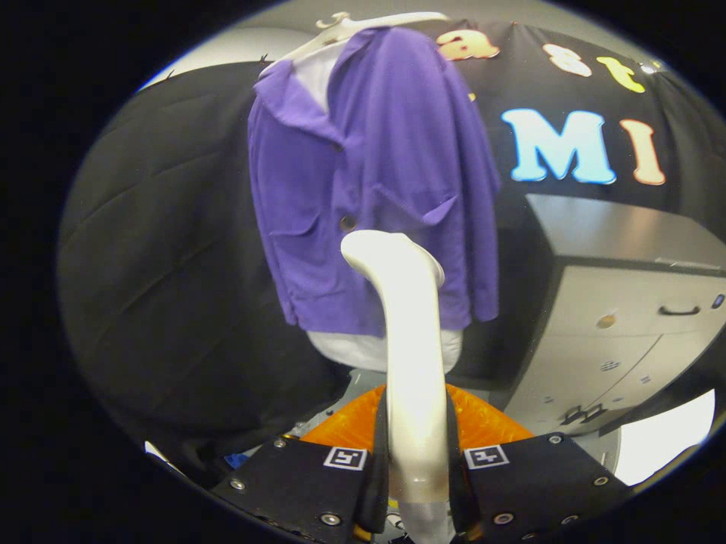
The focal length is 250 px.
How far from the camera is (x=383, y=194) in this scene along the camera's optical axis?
27.4 cm

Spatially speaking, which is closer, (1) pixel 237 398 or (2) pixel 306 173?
(2) pixel 306 173

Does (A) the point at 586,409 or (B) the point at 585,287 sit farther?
(A) the point at 586,409

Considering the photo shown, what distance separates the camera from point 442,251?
0.964 ft

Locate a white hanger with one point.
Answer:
[346,26]

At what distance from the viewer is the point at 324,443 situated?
0.076m

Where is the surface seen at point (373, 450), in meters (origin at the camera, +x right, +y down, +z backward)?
(-0.001, 0.078, -0.072)

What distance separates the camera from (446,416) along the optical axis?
93 mm

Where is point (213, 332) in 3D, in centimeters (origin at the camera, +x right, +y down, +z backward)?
(-58.3, 24.8, -79.5)

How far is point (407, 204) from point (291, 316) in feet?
1.070

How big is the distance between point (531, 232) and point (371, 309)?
30.8 centimetres

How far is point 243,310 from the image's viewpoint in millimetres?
899

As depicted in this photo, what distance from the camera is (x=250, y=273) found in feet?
3.001

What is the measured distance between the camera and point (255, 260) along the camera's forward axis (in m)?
0.928

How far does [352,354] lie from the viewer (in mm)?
458

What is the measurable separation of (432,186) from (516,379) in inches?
16.59

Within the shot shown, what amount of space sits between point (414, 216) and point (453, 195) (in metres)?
0.058

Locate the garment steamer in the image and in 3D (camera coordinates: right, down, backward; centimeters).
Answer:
[407,355], at (2.0, 4.7, -11.3)

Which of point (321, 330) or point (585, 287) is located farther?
point (321, 330)

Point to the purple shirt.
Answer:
[376, 189]

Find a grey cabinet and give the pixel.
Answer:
(634, 317)
